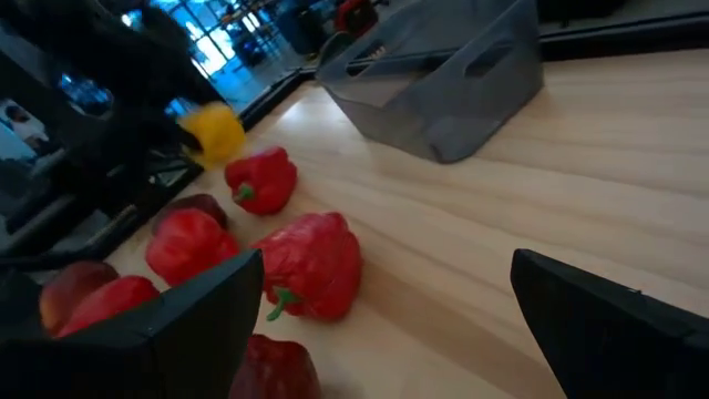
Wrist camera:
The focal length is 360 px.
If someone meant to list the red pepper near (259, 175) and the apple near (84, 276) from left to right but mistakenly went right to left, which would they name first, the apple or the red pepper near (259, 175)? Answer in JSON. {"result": "the red pepper"}
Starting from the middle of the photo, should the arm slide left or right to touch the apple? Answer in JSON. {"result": "left"}
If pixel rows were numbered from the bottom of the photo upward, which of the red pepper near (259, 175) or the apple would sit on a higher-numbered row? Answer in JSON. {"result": "the red pepper"}
